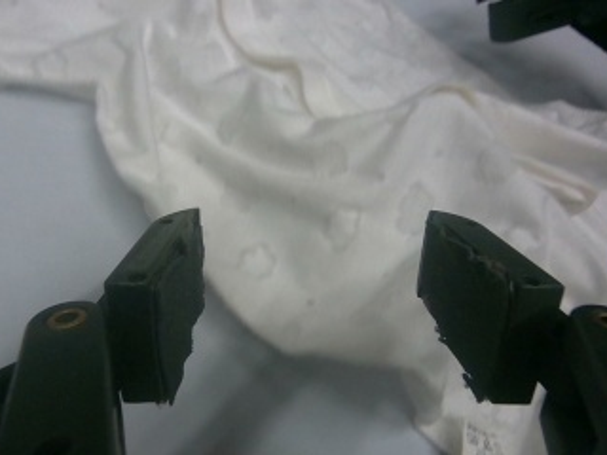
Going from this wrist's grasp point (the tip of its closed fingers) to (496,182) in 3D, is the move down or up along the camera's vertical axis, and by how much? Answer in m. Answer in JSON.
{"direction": "up", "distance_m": 0.024}

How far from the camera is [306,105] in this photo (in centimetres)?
19.5

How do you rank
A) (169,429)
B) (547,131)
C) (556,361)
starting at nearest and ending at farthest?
(556,361)
(169,429)
(547,131)

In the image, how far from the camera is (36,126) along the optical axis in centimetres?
14.5

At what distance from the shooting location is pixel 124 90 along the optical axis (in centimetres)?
16.2

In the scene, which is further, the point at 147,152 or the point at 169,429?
the point at 147,152

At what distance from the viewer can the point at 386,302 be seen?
123mm

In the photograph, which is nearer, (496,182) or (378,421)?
(378,421)

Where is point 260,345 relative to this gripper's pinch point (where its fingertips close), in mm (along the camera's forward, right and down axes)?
(18, -15, 30)

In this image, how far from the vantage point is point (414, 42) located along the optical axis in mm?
274

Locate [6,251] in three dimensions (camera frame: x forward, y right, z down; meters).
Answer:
(0.119, -0.090, 0.007)

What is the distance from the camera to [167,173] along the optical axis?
14.8 cm

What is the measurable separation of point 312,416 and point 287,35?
0.614ft

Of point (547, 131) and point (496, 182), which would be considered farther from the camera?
point (547, 131)

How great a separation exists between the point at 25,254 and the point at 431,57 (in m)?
0.252

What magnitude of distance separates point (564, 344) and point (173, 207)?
114mm

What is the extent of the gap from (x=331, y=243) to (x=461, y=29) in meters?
0.266

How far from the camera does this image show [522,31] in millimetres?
238

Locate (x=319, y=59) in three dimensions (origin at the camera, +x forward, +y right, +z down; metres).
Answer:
(0.222, 0.008, -0.090)

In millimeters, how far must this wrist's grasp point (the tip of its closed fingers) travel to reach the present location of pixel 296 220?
24

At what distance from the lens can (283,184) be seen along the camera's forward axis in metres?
0.140

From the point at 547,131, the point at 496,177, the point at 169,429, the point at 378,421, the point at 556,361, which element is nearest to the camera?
the point at 556,361

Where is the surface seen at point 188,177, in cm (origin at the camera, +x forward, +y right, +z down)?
(15.1, -4.3, -1.9)

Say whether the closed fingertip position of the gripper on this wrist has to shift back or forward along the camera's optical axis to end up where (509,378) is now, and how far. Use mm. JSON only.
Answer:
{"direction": "back", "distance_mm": 40}

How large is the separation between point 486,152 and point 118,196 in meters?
0.136

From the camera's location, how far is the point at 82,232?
0.426 ft

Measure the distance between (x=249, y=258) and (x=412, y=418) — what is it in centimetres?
7.5
